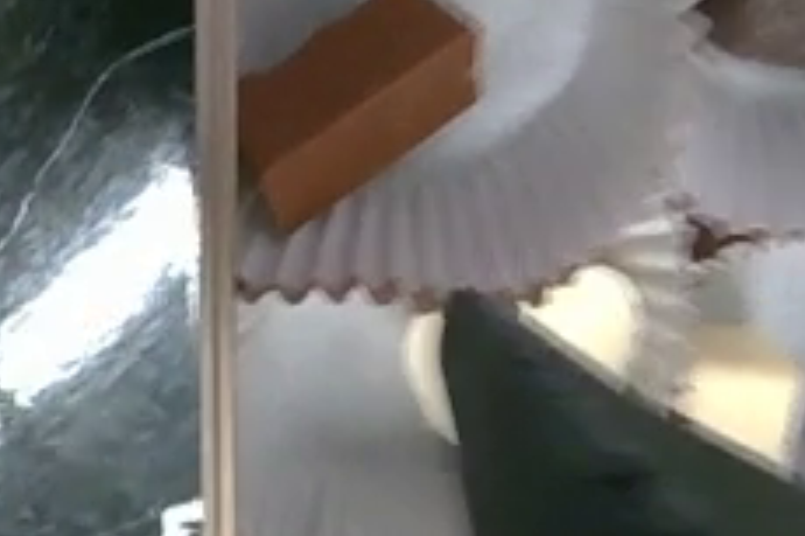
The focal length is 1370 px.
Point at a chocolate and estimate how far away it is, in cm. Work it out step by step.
Location: (379, 82)
Edges: (312, 35), (398, 163)
Size in pixels = sqrt((398 - 312)**2 + (163 - 35)**2) = 154 px
True size ~ 2.1 cm
Depth = focal length * true size / size in pixels = 1370 * 2.1 / 154 = 18.7 cm
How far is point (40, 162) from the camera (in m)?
0.21
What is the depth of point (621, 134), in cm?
18.5
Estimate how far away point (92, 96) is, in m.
0.21
